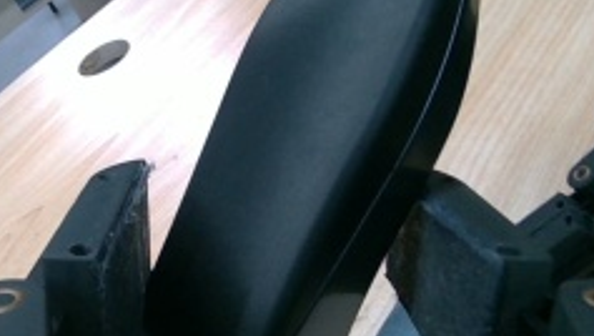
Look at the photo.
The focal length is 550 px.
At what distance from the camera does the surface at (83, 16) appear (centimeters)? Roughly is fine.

About 190 cm.

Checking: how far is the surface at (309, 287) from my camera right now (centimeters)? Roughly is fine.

About 8 cm.

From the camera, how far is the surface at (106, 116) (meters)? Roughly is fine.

About 0.38 m.

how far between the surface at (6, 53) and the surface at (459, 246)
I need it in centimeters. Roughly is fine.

About 225 cm.

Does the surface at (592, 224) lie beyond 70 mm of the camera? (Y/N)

Y.

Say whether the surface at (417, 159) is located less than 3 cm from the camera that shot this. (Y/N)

N.

